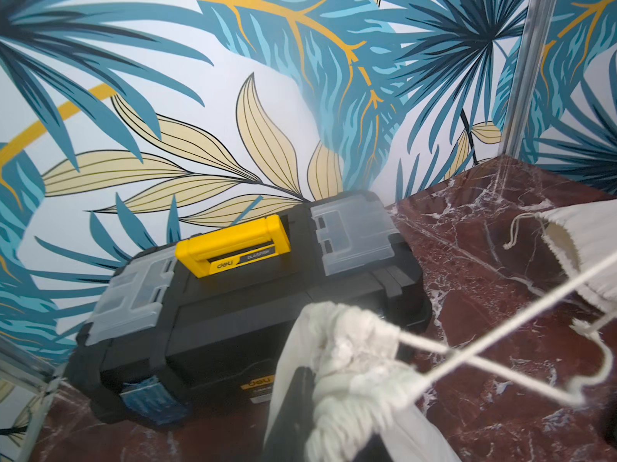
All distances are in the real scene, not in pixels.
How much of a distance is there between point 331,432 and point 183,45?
47.4 centimetres

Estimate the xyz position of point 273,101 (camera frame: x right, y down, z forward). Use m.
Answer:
(-0.060, -0.213, 0.460)

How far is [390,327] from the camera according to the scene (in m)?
0.098

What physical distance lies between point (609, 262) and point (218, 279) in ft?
1.677

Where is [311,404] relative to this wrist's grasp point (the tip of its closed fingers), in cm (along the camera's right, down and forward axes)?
(-0.4, -0.3, -2.0)

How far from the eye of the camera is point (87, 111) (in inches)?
15.05

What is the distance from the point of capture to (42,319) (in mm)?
500

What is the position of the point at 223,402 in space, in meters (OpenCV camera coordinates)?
(-0.109, 0.210, 0.345)

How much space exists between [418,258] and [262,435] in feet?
1.244

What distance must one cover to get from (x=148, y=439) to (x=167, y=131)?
1.417 feet

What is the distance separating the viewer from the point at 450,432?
11.90 inches

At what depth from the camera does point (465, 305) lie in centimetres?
41.0

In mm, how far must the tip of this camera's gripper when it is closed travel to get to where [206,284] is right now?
261

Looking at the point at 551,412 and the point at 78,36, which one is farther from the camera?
the point at 78,36

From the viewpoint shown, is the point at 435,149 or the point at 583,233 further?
the point at 435,149

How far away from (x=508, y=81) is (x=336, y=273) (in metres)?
0.700

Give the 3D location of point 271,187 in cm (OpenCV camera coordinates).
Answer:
(-7.3, -8.3, 53.5)

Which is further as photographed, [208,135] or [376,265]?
[208,135]

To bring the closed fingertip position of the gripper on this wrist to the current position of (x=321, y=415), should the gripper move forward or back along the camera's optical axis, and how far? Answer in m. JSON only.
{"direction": "back", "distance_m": 0.026}

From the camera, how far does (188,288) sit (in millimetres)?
323

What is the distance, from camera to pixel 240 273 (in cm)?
32.2

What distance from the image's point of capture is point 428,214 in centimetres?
58.8

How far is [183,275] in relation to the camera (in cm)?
34.1

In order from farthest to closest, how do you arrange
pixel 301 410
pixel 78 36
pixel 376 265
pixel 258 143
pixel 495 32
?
pixel 495 32
pixel 258 143
pixel 78 36
pixel 376 265
pixel 301 410

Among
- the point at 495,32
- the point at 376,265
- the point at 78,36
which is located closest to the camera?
the point at 376,265

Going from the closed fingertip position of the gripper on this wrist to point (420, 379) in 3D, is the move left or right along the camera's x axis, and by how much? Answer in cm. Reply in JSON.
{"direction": "right", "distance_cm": 3.2}

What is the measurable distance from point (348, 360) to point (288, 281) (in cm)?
21.3
